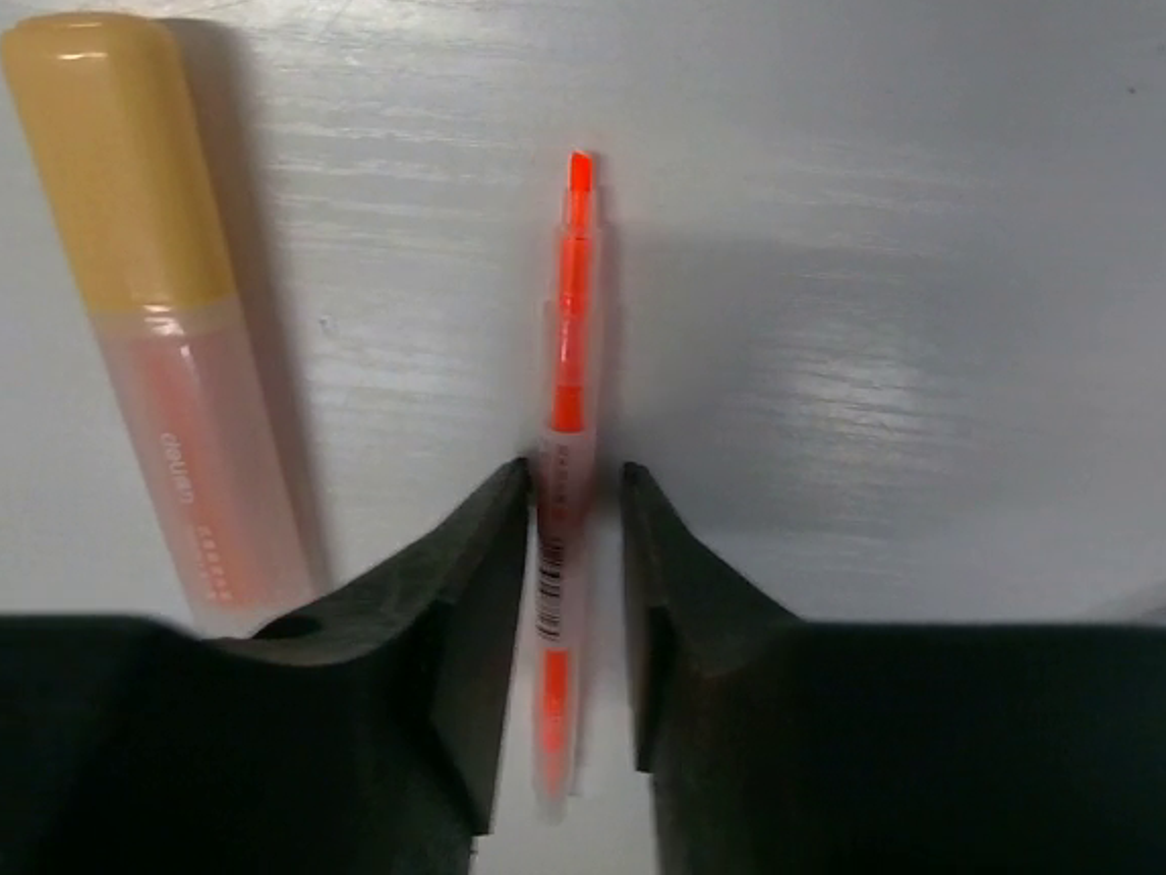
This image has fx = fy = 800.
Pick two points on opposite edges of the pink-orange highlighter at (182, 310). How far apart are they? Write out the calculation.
Physical span ≈ 2.3 cm
Edge pixels: (98, 340), (234, 293)
Apparent span = sqrt((234 - 98)^2 + (340 - 293)^2) = 144 px
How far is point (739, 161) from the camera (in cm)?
12.4
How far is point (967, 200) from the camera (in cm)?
12.5
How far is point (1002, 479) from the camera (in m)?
0.144
